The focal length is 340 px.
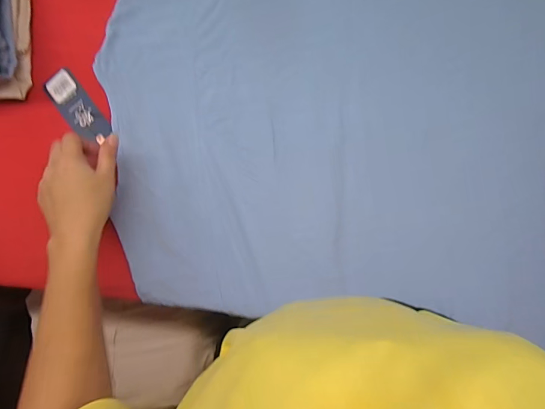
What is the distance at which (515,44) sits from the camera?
40.3cm

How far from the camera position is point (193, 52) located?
427 millimetres

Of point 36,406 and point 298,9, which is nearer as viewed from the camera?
point 36,406

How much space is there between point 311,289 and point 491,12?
380mm

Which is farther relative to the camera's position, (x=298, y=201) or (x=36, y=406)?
(x=298, y=201)

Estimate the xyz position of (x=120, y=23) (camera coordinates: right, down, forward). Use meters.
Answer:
(-0.197, -0.234, 0.427)

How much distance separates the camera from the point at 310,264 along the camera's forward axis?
1.362 feet

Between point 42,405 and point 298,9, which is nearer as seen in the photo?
point 42,405

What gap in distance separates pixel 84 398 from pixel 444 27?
546 millimetres

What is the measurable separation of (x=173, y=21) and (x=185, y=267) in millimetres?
314

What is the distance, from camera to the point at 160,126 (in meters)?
0.425

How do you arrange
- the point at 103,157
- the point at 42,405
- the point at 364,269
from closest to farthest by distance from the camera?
the point at 42,405 → the point at 103,157 → the point at 364,269

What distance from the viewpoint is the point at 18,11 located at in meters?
0.429

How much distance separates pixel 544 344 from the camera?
382 millimetres

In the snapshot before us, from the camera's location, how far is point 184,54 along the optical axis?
1.399 feet

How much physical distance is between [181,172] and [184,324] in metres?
0.353

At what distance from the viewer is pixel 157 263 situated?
1.359 feet

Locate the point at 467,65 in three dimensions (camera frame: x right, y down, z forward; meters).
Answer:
(0.224, -0.160, 0.406)

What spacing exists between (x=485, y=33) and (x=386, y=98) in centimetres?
12.8

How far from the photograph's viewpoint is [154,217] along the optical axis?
0.417 metres

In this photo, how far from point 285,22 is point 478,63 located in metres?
0.231

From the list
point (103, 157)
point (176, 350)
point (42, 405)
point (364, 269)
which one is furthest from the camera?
point (176, 350)

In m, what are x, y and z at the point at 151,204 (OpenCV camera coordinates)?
(-0.153, 0.001, 0.417)
